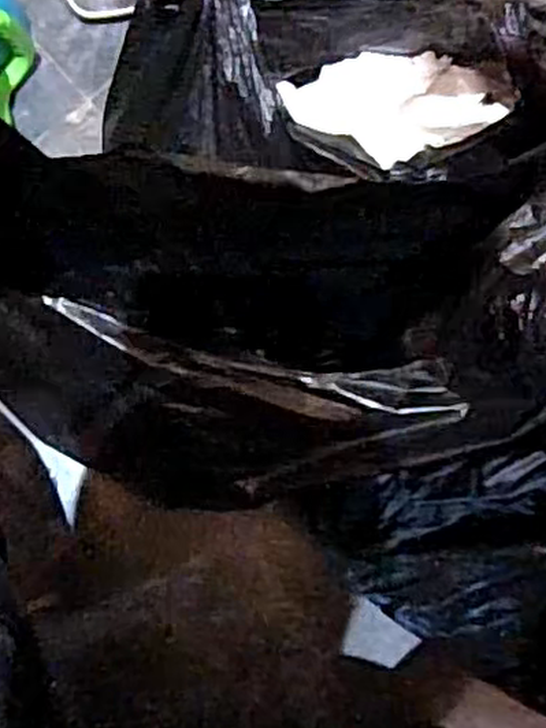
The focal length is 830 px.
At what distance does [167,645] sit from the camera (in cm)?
69.8

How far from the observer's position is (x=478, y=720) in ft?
2.638

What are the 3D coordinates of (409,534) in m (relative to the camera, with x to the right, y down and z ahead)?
(0.090, 0.115, 0.606)

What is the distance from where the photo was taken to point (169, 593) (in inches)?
27.88

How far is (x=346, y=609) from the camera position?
29.22 inches

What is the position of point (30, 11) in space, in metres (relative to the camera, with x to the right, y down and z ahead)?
(-0.226, -0.328, 0.715)

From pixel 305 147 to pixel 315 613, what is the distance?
0.398m

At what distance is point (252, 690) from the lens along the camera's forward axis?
70.9 cm

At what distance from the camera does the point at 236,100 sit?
0.561m

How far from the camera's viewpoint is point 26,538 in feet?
2.245

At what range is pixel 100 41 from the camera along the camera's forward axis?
0.729 meters

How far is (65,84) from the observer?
0.726 meters

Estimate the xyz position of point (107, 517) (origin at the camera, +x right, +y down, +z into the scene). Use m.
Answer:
(-0.145, 0.128, 0.710)
